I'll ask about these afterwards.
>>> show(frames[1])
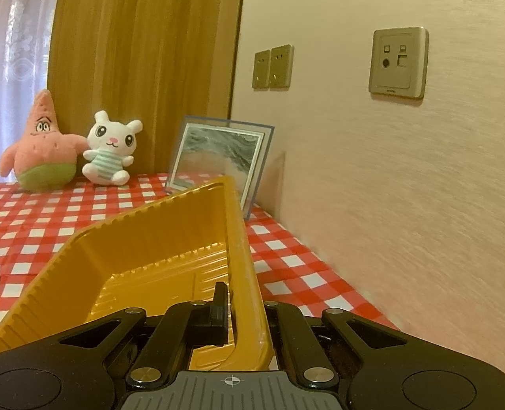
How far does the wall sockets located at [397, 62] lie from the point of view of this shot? 278 mm.
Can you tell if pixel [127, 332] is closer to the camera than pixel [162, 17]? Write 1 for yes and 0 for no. 1
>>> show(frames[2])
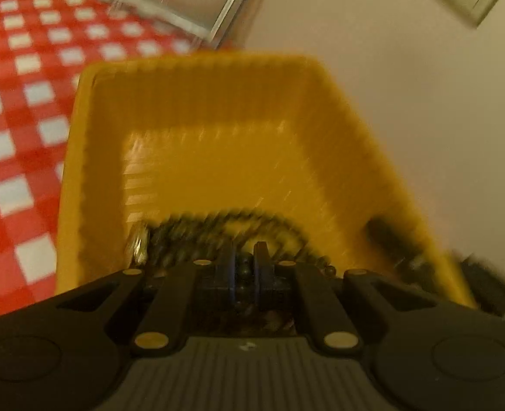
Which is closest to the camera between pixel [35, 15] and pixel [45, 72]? Pixel [45, 72].
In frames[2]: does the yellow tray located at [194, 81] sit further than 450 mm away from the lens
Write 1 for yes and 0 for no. 0
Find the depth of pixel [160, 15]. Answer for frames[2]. 394 mm.
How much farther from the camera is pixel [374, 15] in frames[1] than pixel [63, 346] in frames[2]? 247 mm.
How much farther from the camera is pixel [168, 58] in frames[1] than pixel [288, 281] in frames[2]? 573 mm.
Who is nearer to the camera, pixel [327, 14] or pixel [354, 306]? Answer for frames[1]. Pixel [354, 306].
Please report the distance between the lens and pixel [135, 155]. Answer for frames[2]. 253 mm.
